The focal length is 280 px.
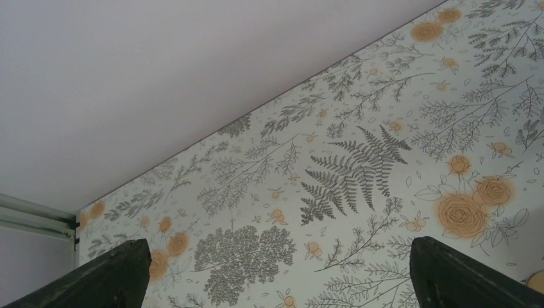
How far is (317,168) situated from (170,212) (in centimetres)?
21.4

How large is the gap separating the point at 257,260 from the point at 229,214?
0.234 feet

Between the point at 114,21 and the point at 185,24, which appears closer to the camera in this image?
the point at 114,21

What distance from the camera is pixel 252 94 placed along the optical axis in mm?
424

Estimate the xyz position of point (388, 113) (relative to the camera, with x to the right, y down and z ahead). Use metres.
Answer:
(0.148, -0.050, 0.354)

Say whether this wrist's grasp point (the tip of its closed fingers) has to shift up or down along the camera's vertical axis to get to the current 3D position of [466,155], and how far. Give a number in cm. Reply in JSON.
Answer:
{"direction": "up", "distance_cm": 3.2}

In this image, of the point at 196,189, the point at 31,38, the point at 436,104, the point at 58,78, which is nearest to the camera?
the point at 31,38

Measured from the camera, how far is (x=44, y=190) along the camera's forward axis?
0.414m

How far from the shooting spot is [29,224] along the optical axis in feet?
1.352

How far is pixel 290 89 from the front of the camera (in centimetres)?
43.7

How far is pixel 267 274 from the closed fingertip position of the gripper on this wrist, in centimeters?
23.8

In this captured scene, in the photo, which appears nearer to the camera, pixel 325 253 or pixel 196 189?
pixel 325 253

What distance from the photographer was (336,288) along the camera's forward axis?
0.925 ft

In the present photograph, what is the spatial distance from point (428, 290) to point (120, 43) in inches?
13.38

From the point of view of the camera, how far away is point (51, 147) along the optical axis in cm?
36.3

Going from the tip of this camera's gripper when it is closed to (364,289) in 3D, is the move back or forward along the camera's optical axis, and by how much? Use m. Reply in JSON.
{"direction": "forward", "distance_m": 0.179}

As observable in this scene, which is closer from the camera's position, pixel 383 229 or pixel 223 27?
pixel 383 229

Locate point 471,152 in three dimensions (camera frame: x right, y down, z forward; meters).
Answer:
(0.217, -0.001, 0.300)

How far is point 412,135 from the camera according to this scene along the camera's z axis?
0.331m

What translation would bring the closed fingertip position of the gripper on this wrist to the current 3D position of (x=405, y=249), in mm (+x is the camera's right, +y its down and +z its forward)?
(131, 62, 183)

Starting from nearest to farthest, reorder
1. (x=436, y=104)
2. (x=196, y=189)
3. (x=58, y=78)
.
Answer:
(x=58, y=78), (x=436, y=104), (x=196, y=189)

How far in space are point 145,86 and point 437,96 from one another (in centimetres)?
36.6

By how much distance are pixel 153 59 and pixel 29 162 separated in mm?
224

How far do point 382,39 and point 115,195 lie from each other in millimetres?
481

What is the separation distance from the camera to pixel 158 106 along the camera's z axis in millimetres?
381

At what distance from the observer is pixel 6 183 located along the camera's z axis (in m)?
0.378

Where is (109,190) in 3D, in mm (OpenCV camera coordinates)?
(-275, 63, 463)
